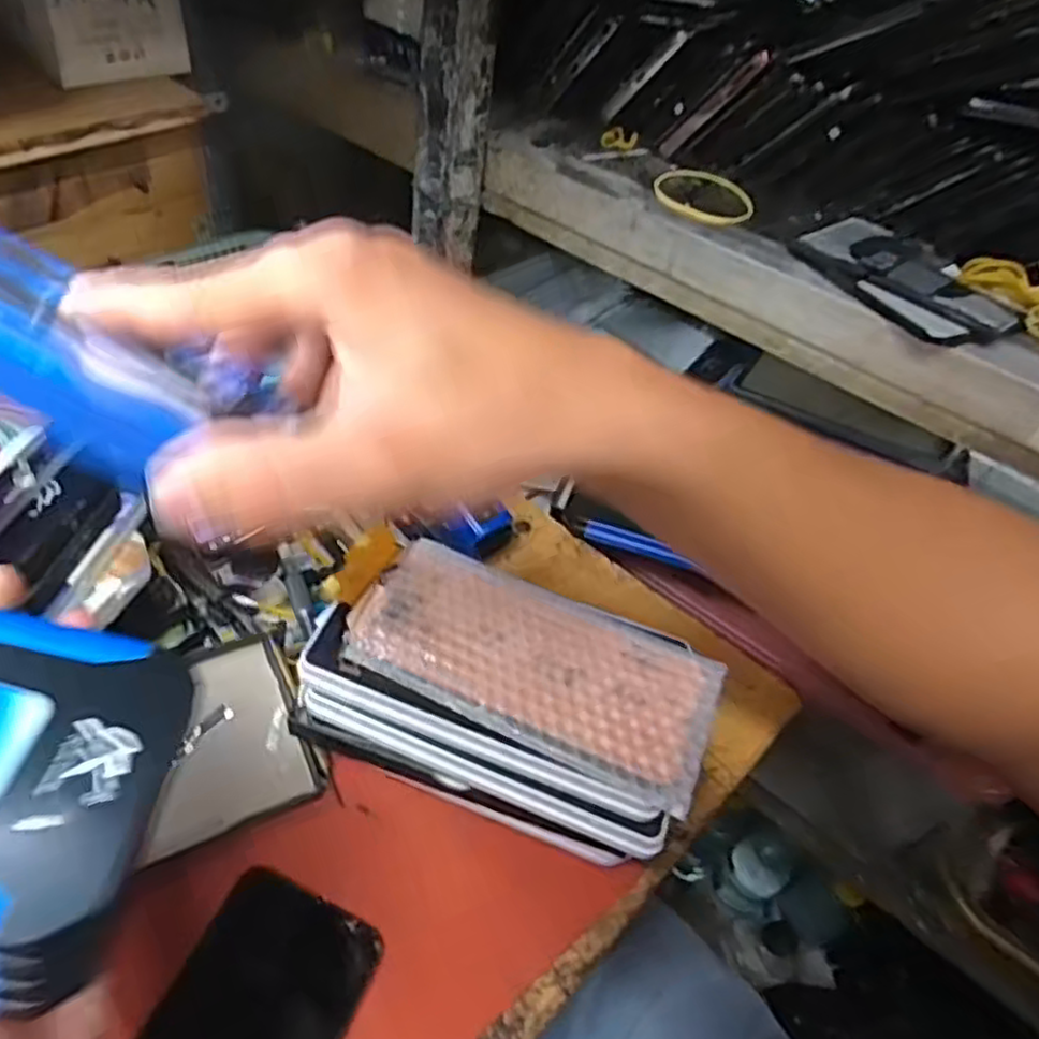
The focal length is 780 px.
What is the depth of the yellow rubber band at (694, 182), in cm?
40.9
